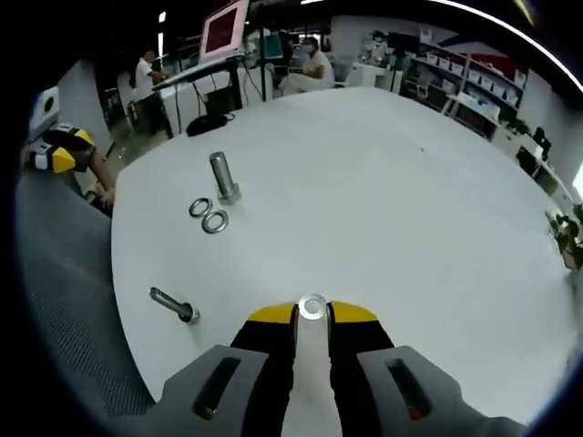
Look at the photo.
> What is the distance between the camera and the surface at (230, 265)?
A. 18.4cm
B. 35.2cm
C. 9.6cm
A
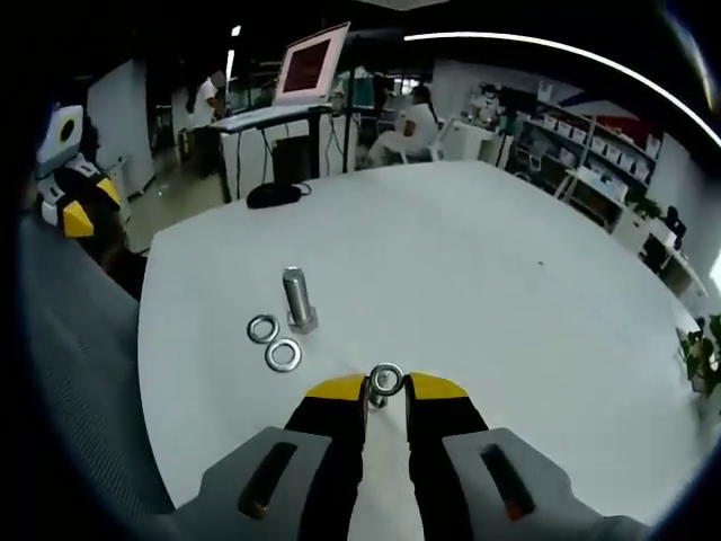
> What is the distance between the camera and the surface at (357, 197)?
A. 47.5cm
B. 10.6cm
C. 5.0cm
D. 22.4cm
A
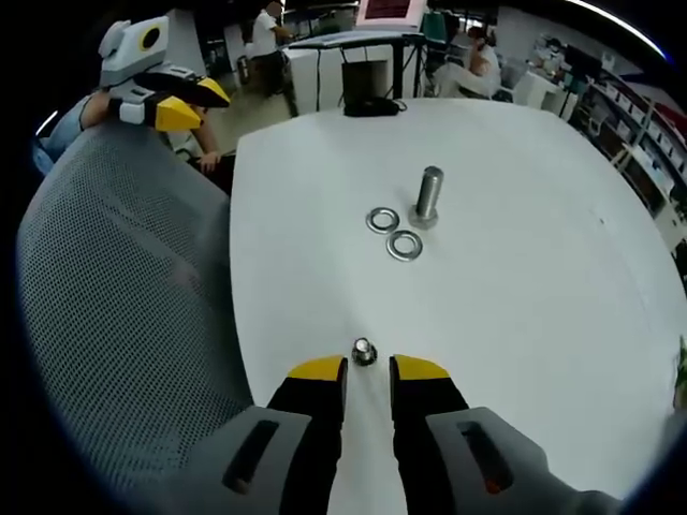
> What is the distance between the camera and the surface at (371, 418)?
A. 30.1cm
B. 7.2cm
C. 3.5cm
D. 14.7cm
D
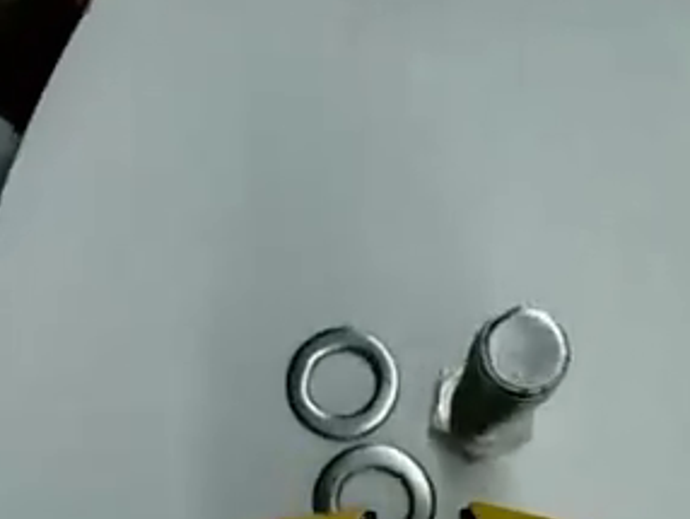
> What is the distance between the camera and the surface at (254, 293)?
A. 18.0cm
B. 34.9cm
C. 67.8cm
A
